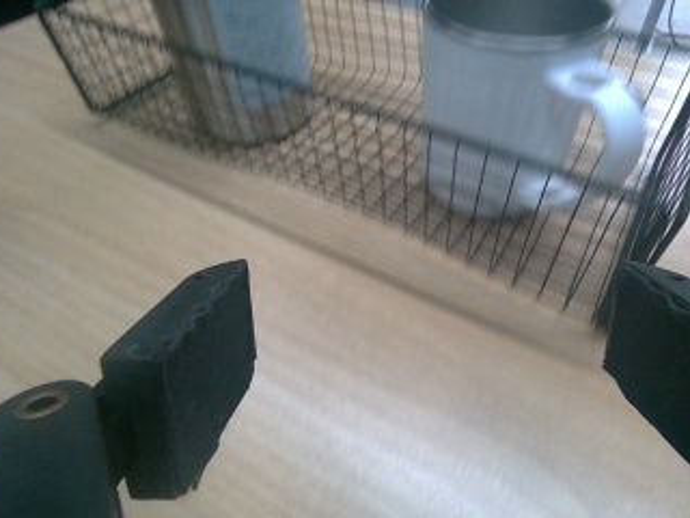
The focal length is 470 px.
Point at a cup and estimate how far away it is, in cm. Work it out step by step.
Pixel: (516, 76)
Edge pixels: (423, 108), (641, 108)
Apparent size = 641 - 423 = 218 px
Real size: about 9.7 cm
Depth = focal length * real size / apparent size = 470 * 9.7 / 218 = 20.9 cm
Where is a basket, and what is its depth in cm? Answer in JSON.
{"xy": [350, 156], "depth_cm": 30.8}
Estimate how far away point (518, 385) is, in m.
0.200
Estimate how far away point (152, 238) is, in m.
0.264
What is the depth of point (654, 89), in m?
0.359
